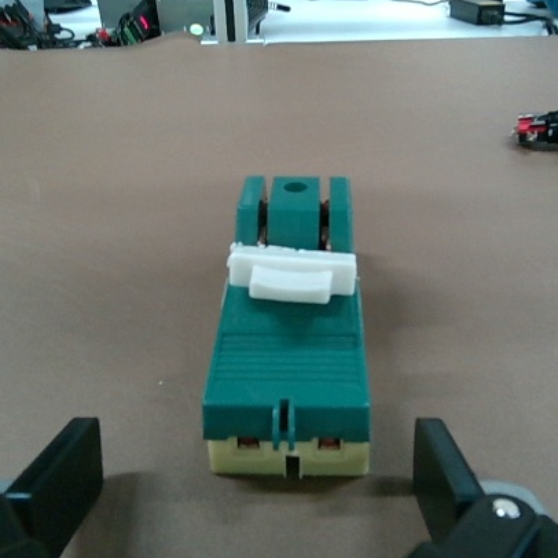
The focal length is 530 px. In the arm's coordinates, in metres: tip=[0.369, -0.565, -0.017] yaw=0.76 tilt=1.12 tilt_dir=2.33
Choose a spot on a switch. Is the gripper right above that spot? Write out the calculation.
Switch: at (287, 353)
Going straight down, the gripper lands at: (258, 450)
Offset right in the picture ~ 0.011 m
Offset up in the picture ~ 0.001 m
Picture right, in the arm's axes = (cos(yaw), sin(yaw)) = (cos(0.76), sin(0.76)) = (0.725, 0.689)
Picture up, in the arm's axes = (-sin(yaw), cos(yaw)) = (-0.689, 0.725)
Move = offset right * picture right + offset up * picture up = 0.011 * (0.725, 0.689) + 0.001 * (-0.689, 0.725) = (0.007, 0.008) m
Goal = tip + move = (0.369, -0.565) + (0.007, 0.008) = (0.376, -0.557) m
Length of the move = sqrt(0.007**2 + 0.008**2) = 0.011 m
Lined up (within 0.02 m)? 0.011 < 0.02, so yes
